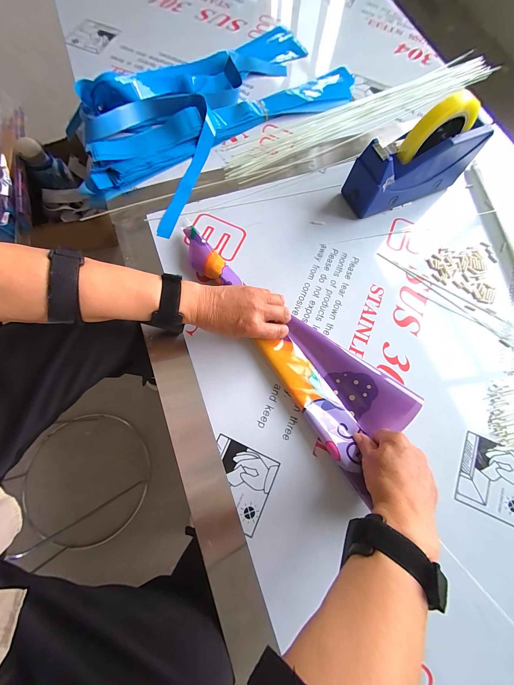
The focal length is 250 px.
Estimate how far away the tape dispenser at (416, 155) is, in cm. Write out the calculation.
Edges: (349, 206), (489, 124)
Physical size: about 25.5 cm
Size in the image = sqrt((489 - 349)^2 + (206 - 124)^2) = 162 px
Depth = focal length * physical size / size in the image = 250 * 25.5 / 162 = 39.4 cm
